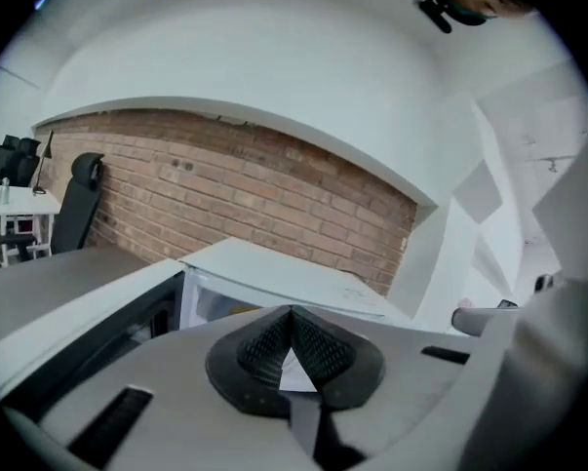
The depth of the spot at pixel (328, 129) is 40.5 centimeters.
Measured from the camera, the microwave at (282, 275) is 26.6 centimeters away.
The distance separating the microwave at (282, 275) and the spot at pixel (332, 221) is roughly 38.7 centimeters.
